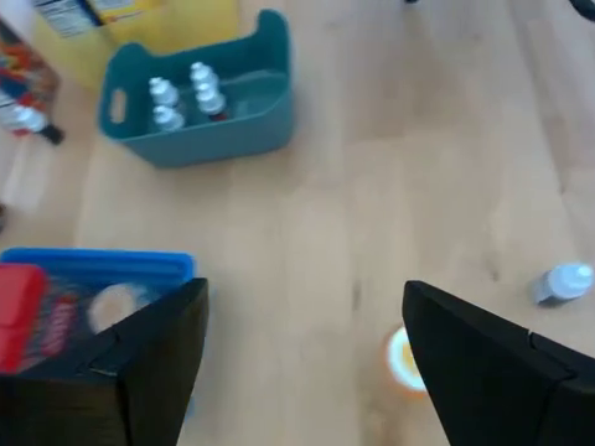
What distance separates the red carton at (x=1, y=315) from the camera? I need it in m. Return JSON.
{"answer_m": 0.221}
Do you think the surface at (x=5, y=193) or the surface at (x=63, y=273) is closer to the camera? Return JSON.
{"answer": "surface at (x=63, y=273)"}
From where this photo was taken, how far away is the surface at (x=430, y=310)? I need it in m. Return JSON.
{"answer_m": 0.093}
How far from the camera would you say the surface at (x=304, y=217) is? I need it in m. Return JSON.
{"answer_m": 0.304}
